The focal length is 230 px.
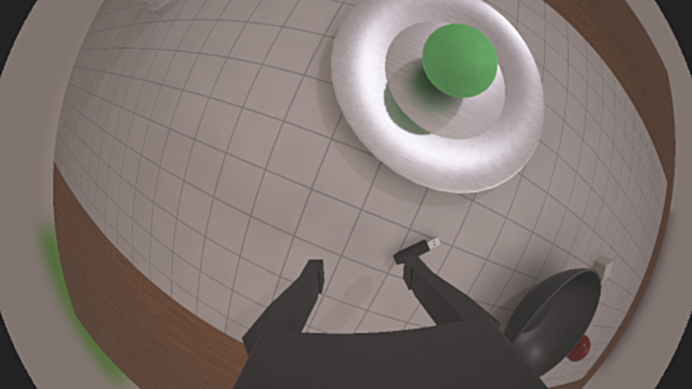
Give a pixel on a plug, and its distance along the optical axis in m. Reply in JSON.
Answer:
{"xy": [416, 250], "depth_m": 0.199}

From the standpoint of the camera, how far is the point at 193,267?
0.762 feet

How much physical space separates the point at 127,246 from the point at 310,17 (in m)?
0.427

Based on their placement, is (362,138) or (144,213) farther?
(144,213)

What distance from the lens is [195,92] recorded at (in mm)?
206

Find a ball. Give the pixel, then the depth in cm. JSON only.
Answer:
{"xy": [460, 61], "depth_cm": 12.9}

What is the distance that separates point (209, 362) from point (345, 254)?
6.567 feet

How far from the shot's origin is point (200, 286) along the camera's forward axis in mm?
235

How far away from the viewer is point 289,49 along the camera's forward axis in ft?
0.642

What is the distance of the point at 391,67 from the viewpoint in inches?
7.43

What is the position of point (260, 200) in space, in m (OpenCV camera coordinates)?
(-0.086, 0.006, 0.215)

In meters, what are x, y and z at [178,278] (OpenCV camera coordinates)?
(-0.228, 0.115, 0.237)

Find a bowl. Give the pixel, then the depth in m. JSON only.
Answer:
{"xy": [554, 317], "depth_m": 0.201}

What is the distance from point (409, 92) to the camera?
0.626 ft

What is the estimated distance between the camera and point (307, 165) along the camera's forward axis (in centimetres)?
20.9

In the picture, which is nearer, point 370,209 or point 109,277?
point 370,209

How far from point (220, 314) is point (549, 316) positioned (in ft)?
1.551

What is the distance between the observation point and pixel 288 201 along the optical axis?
0.214 m

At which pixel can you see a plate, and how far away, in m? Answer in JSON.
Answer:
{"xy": [426, 116], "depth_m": 0.192}

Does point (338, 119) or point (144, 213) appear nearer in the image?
point (338, 119)

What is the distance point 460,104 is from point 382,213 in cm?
13.1
